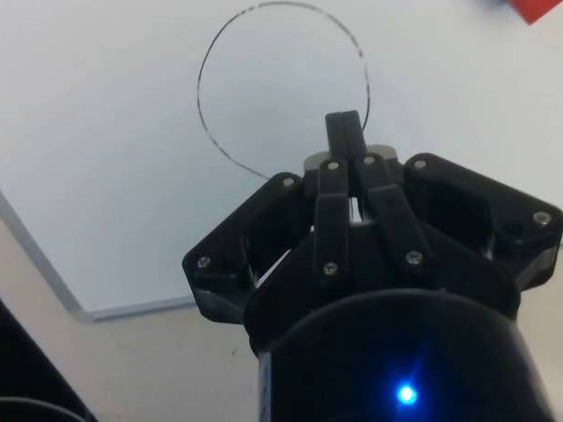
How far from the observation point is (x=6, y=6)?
41.3 centimetres

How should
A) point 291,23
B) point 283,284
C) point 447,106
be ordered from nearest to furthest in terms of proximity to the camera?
1. point 283,284
2. point 291,23
3. point 447,106

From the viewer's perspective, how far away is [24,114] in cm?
46.6

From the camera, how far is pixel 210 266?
0.521ft

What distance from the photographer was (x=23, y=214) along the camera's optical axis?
0.532 meters

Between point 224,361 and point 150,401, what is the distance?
0.132 meters

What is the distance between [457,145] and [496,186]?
294 millimetres

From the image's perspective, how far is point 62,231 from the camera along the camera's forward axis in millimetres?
540

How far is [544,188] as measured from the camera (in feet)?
1.549

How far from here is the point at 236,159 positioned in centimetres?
47.5

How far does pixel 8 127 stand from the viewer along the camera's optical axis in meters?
0.475

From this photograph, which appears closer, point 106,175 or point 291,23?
point 291,23

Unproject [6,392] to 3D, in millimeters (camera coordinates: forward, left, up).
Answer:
(790, 386, -256)

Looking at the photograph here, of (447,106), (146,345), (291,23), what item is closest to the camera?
(291,23)

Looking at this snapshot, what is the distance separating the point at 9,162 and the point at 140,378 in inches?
12.33

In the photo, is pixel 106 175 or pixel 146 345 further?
pixel 146 345

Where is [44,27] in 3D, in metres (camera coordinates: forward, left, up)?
(0.420, 0.175, 0.136)

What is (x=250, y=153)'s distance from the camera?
1.544 feet

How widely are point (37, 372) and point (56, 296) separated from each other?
212mm

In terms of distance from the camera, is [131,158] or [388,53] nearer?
[388,53]

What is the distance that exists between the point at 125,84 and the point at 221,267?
12.72 inches

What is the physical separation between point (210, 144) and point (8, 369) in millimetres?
498

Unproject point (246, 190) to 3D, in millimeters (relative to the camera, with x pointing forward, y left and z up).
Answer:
(494, 31, 18)
